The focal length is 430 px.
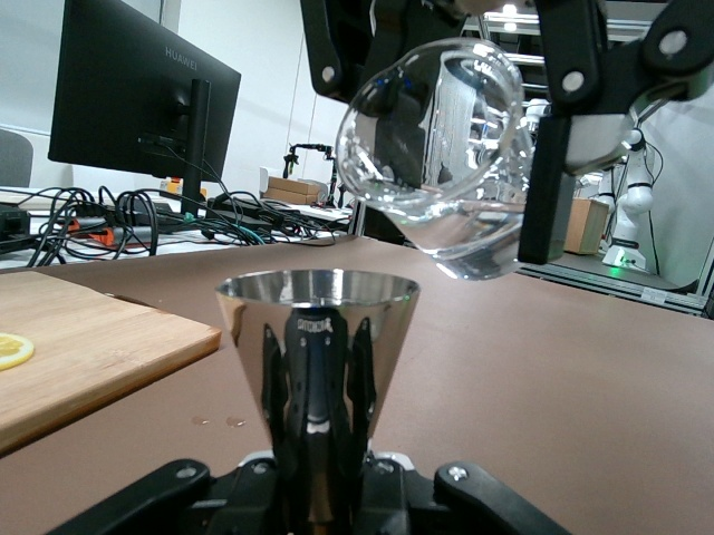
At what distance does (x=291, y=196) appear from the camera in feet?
8.955

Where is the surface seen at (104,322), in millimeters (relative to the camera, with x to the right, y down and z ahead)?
(-213, 42, 356)

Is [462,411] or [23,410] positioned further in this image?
[462,411]

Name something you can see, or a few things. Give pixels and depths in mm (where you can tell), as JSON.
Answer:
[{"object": "glass", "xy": [434, 156]}, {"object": "shiny metal cone-shaped cup", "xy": [318, 336], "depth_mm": 86}]

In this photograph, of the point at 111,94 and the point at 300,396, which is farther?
the point at 111,94

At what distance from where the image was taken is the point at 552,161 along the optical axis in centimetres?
20.1

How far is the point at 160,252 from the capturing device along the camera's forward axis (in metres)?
0.720

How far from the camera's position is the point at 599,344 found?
649mm

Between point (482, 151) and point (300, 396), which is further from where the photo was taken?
point (482, 151)

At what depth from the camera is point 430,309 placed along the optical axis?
26.40 inches

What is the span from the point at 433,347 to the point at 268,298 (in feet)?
1.357

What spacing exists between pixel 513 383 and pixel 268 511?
0.388 m

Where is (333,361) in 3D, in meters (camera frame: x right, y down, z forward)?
(-0.006, 0.018, 0.088)

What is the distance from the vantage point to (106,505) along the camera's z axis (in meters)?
0.100

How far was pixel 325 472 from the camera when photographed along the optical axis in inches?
3.76

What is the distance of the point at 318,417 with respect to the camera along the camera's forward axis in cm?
9.1

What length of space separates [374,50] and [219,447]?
0.254m

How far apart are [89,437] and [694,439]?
1.579 feet
